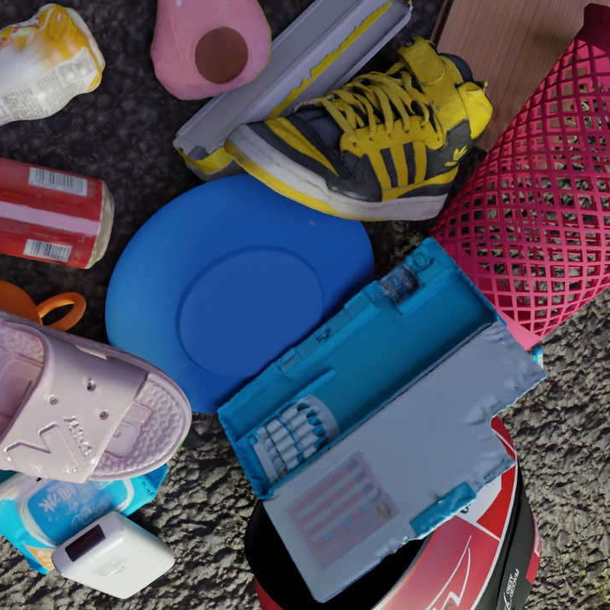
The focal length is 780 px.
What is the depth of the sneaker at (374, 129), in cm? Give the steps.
Opposite edges: (271, 188), (485, 82)
Physical span across the view ≈ 17.2 cm
Span in the image = sqrt((485 - 271)^2 + (188 - 82)^2) = 239 px
Distance from the camera = focal length * physical span / span in the image = 780 * 17.2 / 239 = 56.1 cm
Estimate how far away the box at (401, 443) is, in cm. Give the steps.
Opposite edges: (254, 514), (498, 312)
Physical span across the view ≈ 23.4 cm
Span in the image = sqrt((498 - 254)^2 + (514 - 312)^2) = 317 px
Distance from the camera = focal length * physical span / span in the image = 780 * 23.4 / 317 = 57.6 cm
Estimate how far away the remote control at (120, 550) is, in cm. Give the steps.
Opposite edges: (51, 555), (174, 561)
Physical span across the view ≈ 10.0 cm
Span in the image = sqrt((174 - 51)^2 + (561 - 555)^2) = 123 px
Distance from the camera = focal length * physical span / span in the image = 780 * 10.0 / 123 = 63.4 cm
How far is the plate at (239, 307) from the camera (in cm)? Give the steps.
Opposite edges: (175, 380), (358, 222)
Physical span across the view ≈ 19.2 cm
Span in the image = sqrt((358 - 175)^2 + (380 - 222)^2) = 242 px
Distance from the camera = focal length * physical span / span in the image = 780 * 19.2 / 242 = 61.9 cm
